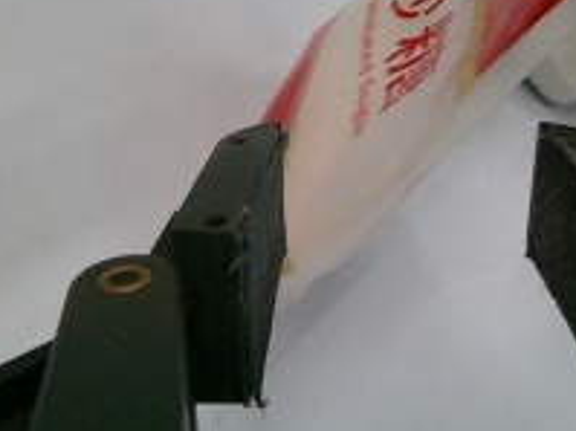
Q1. Which is the more distant of pixel column 264, row 56 and pixel column 241, row 212?
A1. pixel column 264, row 56

Q2. Distance from camera: which is greater, pixel column 85, row 331 or pixel column 256, row 53?
A2. pixel column 256, row 53

Q3. Compared with pixel column 261, row 276, is pixel column 377, row 99 closer to the camera? (yes/no)
A3. no

Q4. If you measured straight from pixel column 377, row 99 to pixel column 256, row 53 with a ruler, what would you get in centimetres? Just the number.
A4. 12.6

Q5. please estimate depth for pixel column 279, row 423
(in centimetres) Just the number.
A5. 20.4

Q6. How far apart, point to point, are pixel column 279, row 423 and pixel column 241, row 212 in centimetres? Just the number.
A6. 13.9

Q7. How far apart are pixel column 261, row 276 and pixel column 264, row 56 in real space, point to point in centimetres? Just the number.
A7. 18.7

